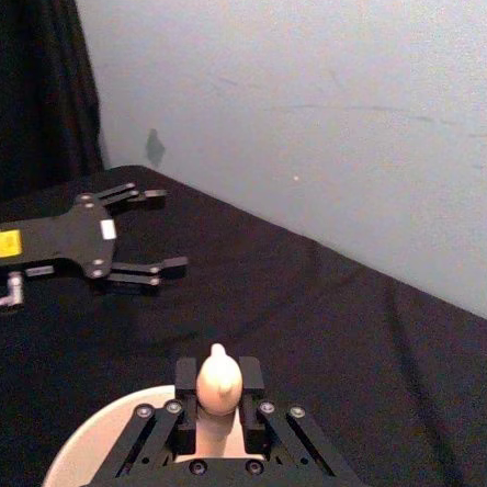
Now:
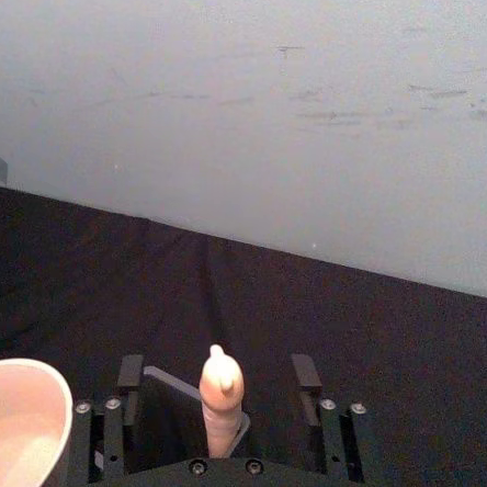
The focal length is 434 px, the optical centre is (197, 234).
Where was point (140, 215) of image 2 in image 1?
[307, 234]
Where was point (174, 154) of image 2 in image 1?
[380, 178]
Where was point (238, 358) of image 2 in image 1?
[456, 450]
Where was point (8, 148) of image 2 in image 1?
[171, 133]
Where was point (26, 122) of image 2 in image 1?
[202, 111]
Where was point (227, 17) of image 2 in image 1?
out of view
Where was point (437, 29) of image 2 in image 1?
out of view
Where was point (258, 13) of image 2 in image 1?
out of view
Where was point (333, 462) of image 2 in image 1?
on the gripper
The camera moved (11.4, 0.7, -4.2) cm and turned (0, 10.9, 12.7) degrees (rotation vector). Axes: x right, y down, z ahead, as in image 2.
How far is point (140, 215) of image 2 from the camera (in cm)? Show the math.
Match in image 1: (307, 234)
Lens distortion: small
With the camera's turn undone = (307, 234) rotated by (0, -10.9, -12.7) degrees = (220, 219)
Shift in x = 220 - 140 = 80 px
Pixels from centre = 220 - 197 = 23 px
Depth = (focal length * move right - pixels from centre * move ahead) / shift = (434 * 11.4 - 23 * (-4.2)) / 80 = (4947.6 - (-96.6)) / 80 = 5044.2 / 80 = 63.1 cm
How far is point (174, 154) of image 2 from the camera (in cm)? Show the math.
Match in image 1: (380, 178)
Lens distortion: small
With the camera's turn undone = (380, 178) rotated by (0, -10.9, -12.7) degrees = (274, 153)
Shift in x = 274 - 174 = 100 px
Pixels from centre = 274 - 197 = 77 px
Depth = (focal length * move right - pixels from centre * move ahead) / shift = (434 * 11.4 - 77 * (-4.2)) / 100 = (4947.6 - (-323.4)) / 100 = 5271 / 100 = 52.7 cm
